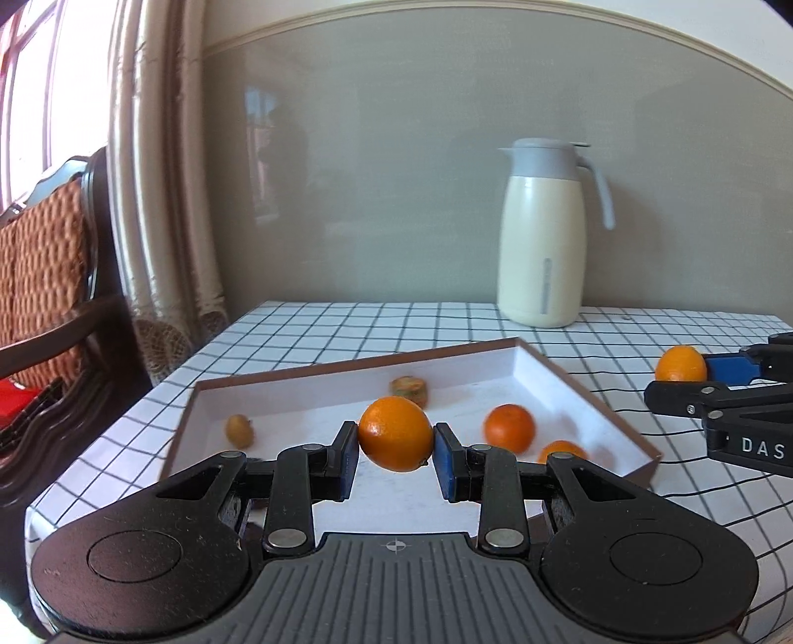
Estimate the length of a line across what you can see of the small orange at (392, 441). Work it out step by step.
Actual size ≈ 2.9 cm
Endpoints: (379, 465), (414, 403)
Size in the image = sqrt((414 - 379)^2 + (465 - 403)^2) = 71 px
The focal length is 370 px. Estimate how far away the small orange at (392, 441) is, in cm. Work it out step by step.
Distance = focal length * actual size / size in the image = 370 * 2.9 / 71 = 15.1 cm
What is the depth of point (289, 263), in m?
0.676
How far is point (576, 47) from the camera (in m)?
0.435
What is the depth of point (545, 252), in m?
0.472
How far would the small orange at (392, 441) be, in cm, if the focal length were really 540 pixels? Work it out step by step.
Distance = focal length * actual size / size in the image = 540 * 2.9 / 71 = 22.1 cm
